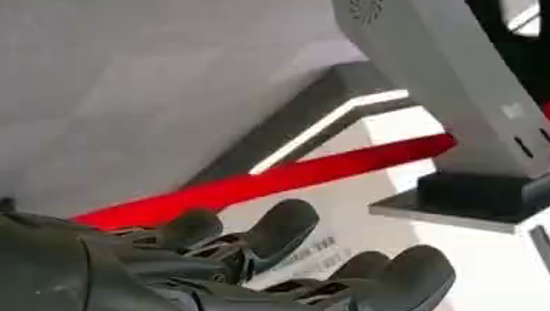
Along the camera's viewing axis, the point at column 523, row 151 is 1131 millimetres out.
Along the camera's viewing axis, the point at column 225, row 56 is 2716 millimetres out.
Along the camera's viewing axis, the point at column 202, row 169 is 4533 millimetres out.
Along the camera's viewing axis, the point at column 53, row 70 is 2234 millimetres out.
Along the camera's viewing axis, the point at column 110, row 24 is 2081 millimetres out.
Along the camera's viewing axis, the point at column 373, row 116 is 3462 millimetres out.
